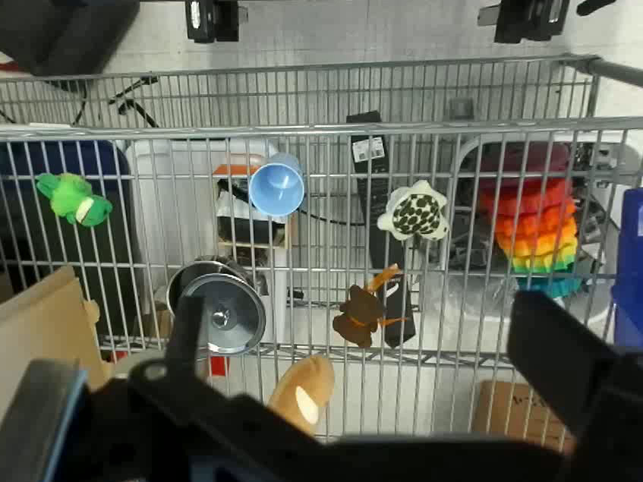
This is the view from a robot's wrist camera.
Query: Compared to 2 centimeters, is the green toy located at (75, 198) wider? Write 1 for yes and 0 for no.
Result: 1
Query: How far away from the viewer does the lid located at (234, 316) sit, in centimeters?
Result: I'd say 58.0 centimeters.
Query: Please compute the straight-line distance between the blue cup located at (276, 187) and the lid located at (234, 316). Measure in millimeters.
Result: Around 154 millimeters.
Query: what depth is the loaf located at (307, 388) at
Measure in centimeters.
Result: Close to 58.7 centimeters.
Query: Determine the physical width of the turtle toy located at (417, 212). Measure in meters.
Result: Just about 0.058 meters.
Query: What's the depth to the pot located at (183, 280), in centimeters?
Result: 60.3 centimeters, roughly.
